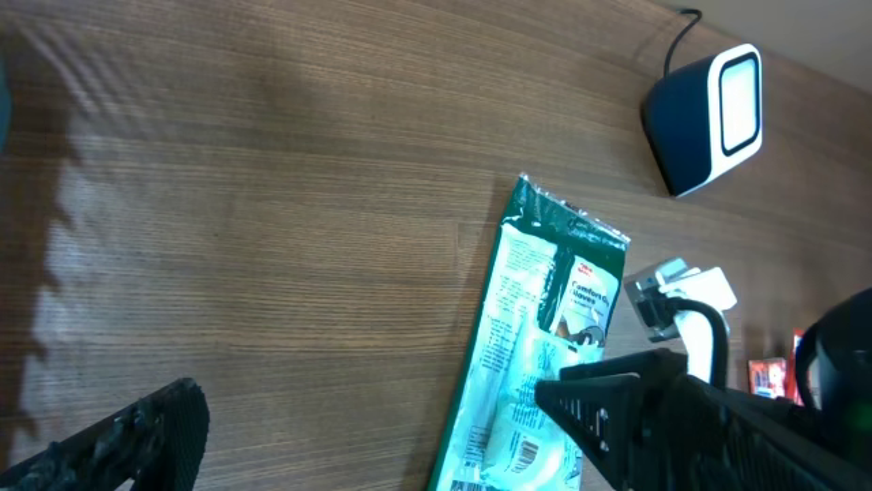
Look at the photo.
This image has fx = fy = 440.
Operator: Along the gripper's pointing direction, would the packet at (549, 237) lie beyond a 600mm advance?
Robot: No
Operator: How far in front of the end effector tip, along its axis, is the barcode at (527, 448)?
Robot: 153mm in the pointing direction.
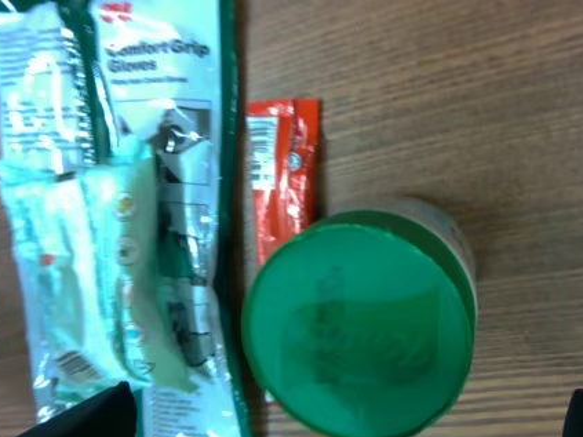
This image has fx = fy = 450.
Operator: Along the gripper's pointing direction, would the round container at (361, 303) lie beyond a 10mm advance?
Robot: Yes
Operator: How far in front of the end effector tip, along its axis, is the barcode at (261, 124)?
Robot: 131mm in the pointing direction.
